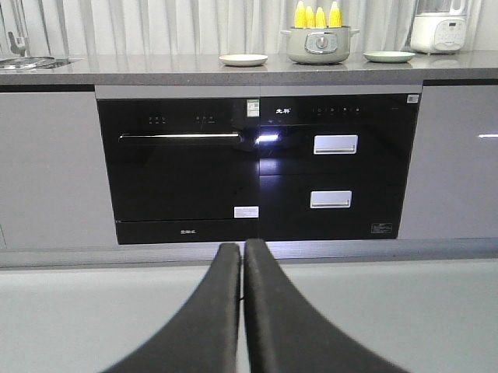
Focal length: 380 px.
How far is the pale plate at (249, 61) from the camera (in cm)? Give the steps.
Real size: about 17.6 cm
Edges: (220, 61), (266, 61)
Size in pixels = 266 - 220 = 46 px
Depth = focal length * real size / size in pixels = 380 * 17.6 / 46 = 145.4 cm
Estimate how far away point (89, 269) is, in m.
1.637
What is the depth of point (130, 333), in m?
1.297
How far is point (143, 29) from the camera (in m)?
1.876
